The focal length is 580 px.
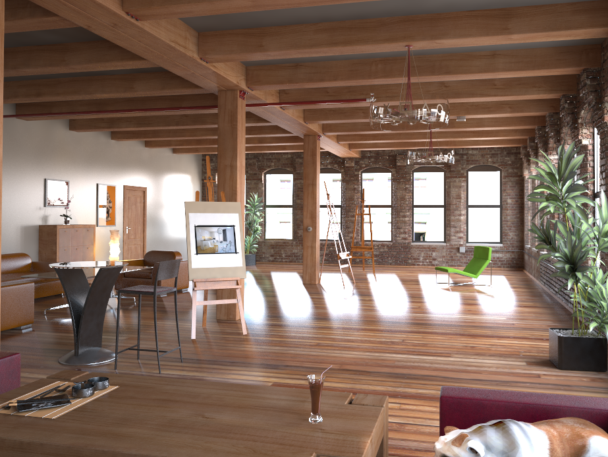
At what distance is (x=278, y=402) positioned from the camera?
8.67ft

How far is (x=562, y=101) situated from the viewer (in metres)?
8.08

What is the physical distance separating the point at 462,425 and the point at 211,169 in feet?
52.1

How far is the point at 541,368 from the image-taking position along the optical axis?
5.40 meters

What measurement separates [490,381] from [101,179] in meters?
10.3

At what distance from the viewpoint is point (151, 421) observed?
240cm

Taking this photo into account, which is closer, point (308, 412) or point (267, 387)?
point (308, 412)

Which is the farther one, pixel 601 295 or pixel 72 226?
pixel 72 226

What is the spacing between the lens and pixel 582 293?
553 centimetres

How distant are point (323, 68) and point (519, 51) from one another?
240 cm

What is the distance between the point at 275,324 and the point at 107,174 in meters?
7.38

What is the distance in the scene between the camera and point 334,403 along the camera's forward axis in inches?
104

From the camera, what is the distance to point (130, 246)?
46.6 ft

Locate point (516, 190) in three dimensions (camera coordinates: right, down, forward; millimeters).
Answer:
(5695, -1009, 15569)

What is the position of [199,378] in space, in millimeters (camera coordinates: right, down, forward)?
(-890, 1278, 5054)

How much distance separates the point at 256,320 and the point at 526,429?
5.88 m

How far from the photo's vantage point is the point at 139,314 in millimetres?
5675

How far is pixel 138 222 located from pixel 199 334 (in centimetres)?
826

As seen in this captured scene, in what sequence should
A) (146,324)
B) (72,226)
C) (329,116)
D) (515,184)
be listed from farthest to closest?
(515,184), (72,226), (329,116), (146,324)

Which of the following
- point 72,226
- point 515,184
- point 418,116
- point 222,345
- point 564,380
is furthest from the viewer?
point 515,184

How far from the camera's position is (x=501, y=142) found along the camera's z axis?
13838 mm

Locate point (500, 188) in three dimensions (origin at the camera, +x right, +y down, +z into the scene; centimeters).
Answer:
(537, -108, 1581)
